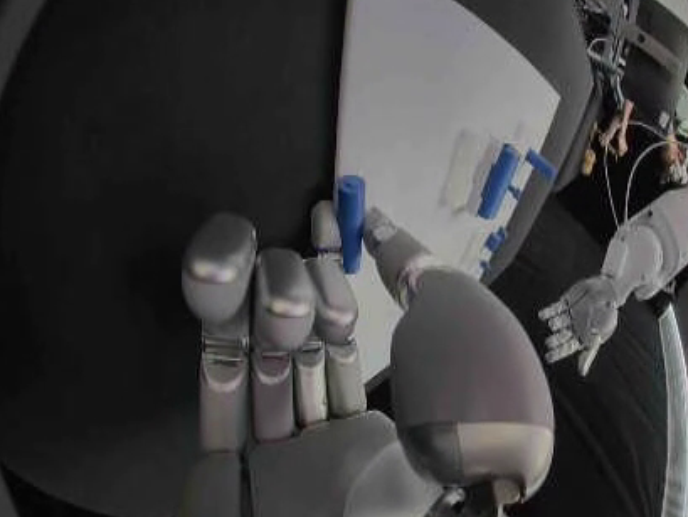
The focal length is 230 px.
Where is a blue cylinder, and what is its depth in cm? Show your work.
Location: (500, 175)
Endpoints: (483, 217), (512, 147)
Size in pixels = sqrt((512 - 483)^2 + (217 - 147)^2) = 76 px
Physical size: about 6.4 cm
Distance = focal length * physical size / size in pixels = 230 * 6.4 / 76 = 19.4 cm
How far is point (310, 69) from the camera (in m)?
0.084
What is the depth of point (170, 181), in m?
0.073
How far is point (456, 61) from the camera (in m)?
0.119
